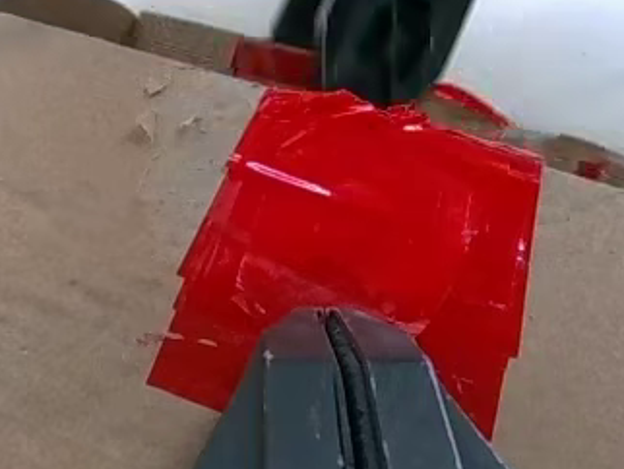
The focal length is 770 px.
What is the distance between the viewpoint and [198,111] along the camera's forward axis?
12.5 cm

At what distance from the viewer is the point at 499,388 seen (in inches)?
4.05

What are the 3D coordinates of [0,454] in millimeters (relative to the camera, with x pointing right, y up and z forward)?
(-39, -28, 92)

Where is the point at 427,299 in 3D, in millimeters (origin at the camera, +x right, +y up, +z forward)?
(16, -9, 107)

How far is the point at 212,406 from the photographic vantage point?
0.318ft

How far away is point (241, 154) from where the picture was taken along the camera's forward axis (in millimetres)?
120

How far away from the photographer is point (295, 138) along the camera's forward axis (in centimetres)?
12.2

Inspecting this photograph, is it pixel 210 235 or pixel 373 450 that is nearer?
pixel 373 450

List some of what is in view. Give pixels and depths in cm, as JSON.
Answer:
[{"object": "red tape", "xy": [363, 235], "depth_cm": 11.1}]

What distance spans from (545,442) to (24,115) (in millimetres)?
95

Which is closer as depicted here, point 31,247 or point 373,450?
point 373,450

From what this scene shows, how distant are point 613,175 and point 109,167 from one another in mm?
84

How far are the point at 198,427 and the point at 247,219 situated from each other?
0.033 metres

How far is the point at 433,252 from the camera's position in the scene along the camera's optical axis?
0.110m

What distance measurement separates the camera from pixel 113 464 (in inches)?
3.63

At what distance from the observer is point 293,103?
12.6cm

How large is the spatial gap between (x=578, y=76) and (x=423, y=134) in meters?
0.122
